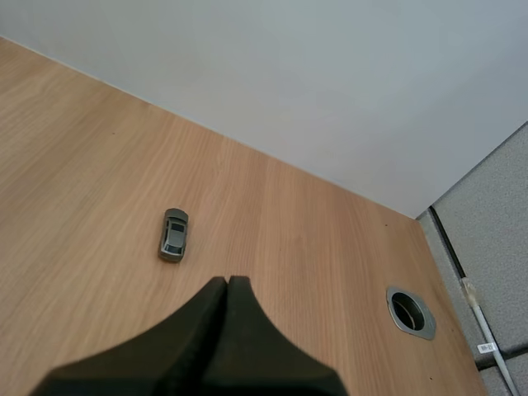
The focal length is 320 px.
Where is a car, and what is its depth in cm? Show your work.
Pixel: (173, 242)
Edges: (162, 233), (186, 236)
Apparent size = sqrt((186 - 162)^2 + (236 - 233)^2) = 24 px
True size: about 2.5 cm
Depth = focal length * true size / apparent size = 320 * 2.5 / 24 = 33.3 cm
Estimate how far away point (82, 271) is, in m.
0.291
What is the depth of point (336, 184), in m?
0.590
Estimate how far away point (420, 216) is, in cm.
63.7
